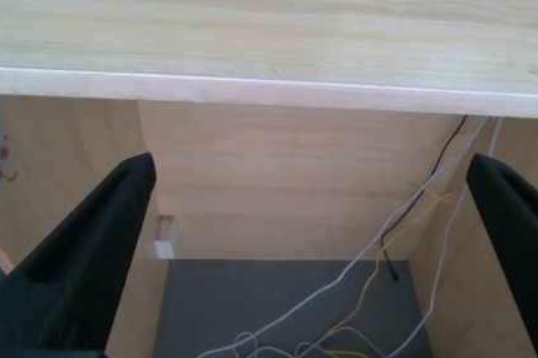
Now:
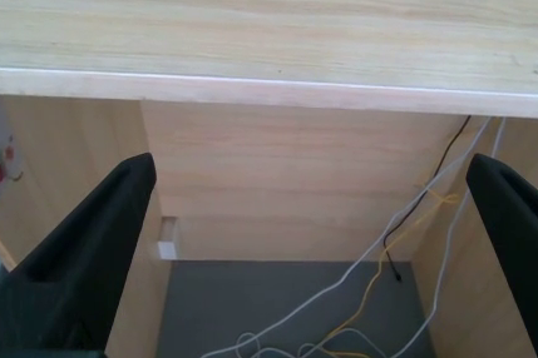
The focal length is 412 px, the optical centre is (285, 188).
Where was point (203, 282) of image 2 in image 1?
[201, 281]
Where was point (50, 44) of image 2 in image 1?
[44, 43]
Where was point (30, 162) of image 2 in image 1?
[25, 161]
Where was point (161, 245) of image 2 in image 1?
[158, 245]
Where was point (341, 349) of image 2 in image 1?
[339, 348]
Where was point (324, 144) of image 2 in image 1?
[321, 143]
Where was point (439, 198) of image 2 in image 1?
[436, 197]
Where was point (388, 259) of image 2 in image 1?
[385, 258]
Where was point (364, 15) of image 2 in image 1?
[360, 14]
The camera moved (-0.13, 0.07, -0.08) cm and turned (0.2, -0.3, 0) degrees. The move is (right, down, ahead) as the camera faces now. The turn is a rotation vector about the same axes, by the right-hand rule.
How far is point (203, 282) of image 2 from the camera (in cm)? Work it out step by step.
In image 1: (201, 281)
Lens distortion: small
With the camera's turn undone = (201, 281) rotated by (-0.2, 0.3, 0) degrees = (203, 282)
Shift in x = 203 - 203 = 0 px, too small to triangulate
Depth ≈ 118.8 cm
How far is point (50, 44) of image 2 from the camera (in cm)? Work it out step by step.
In image 1: (44, 43)
Lens distortion: small
With the camera's turn undone = (44, 43) rotated by (-0.2, 0.3, 0) degrees = (47, 45)
Shift in x = 47 - 50 = -3 px, too small to triangulate
Depth ≈ 26.6 cm
